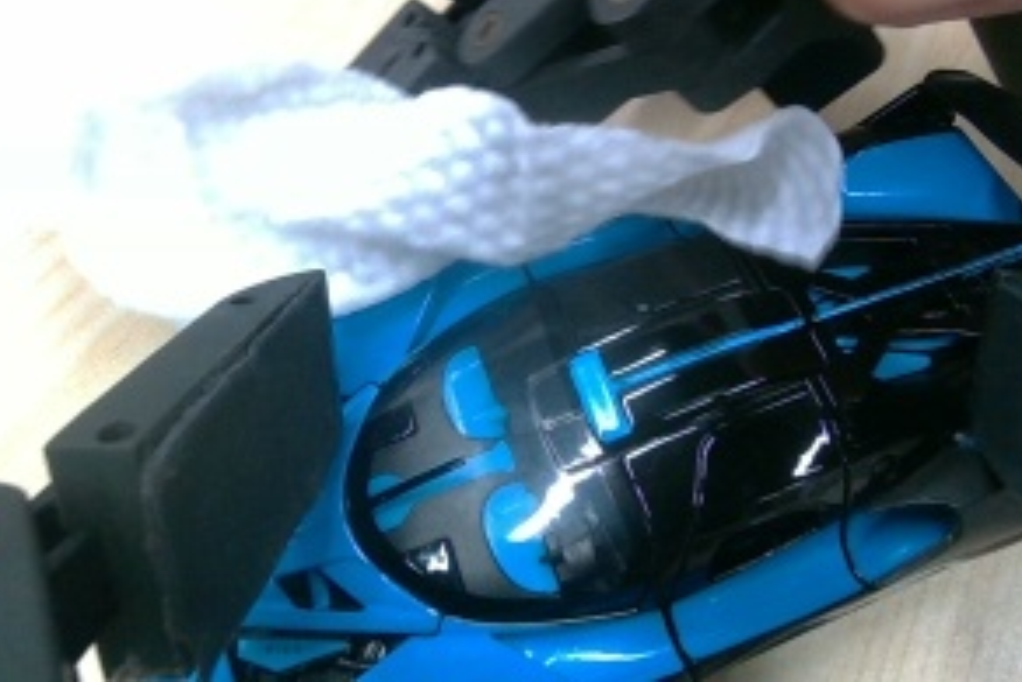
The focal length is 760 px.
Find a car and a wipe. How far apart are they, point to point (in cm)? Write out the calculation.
Car: pixel (659, 463), depth ≈ 8.9 cm
Wipe: pixel (278, 169), depth ≈ 9.5 cm
Offset across the image ≈ 5.9 cm
Depth offset = 9.5 - 8.9 = 0.6 cm
Distance = sqrt(offset across the image^2 + depth offset^2) = sqrt(5.9^2 + 0.6^2) = 5.9 cm
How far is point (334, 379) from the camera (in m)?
0.088
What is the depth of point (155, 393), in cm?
6.3
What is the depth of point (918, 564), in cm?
9.5
